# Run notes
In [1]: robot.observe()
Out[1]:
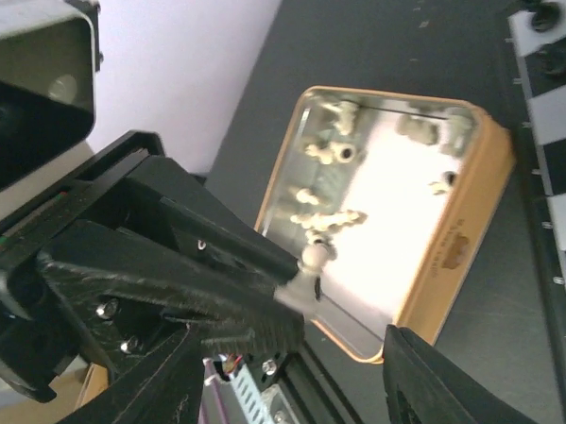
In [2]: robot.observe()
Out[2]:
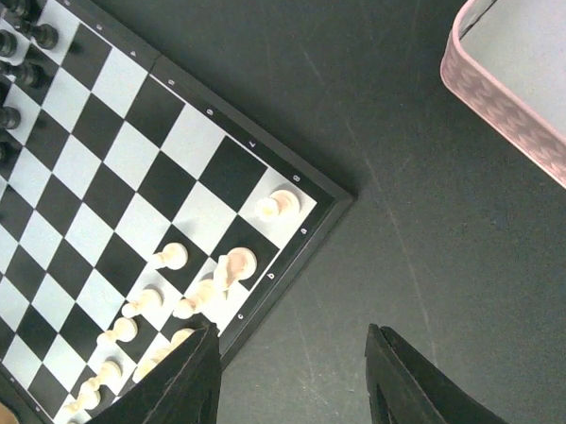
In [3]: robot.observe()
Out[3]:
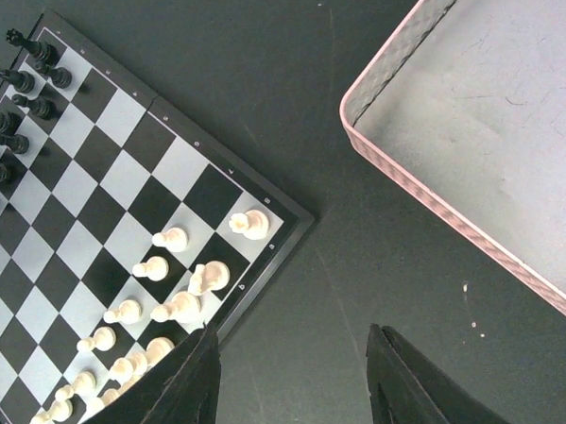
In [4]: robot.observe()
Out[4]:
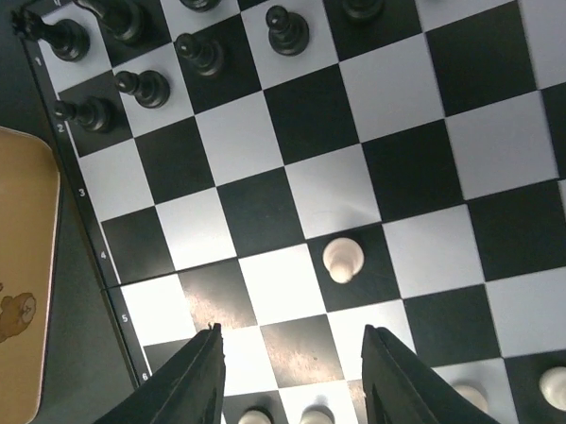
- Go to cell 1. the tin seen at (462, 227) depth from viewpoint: 0.24 m
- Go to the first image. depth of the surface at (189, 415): 0.08 m
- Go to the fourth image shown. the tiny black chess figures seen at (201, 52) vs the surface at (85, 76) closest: The tiny black chess figures seen at (201, 52)
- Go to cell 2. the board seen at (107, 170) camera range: 0.24 m
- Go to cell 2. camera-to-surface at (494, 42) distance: 0.17 m
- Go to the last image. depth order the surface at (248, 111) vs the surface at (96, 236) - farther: The surface at (96, 236)
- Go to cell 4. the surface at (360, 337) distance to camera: 0.15 m
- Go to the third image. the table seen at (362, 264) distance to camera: 0.22 m
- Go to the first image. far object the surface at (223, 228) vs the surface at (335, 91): The surface at (335, 91)
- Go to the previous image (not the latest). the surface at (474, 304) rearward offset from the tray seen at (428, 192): 0.03 m
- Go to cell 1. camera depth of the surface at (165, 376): 0.07 m
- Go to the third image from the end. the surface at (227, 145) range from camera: 0.21 m
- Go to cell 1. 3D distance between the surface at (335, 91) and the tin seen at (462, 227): 0.16 m
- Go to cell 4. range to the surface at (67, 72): 0.17 m
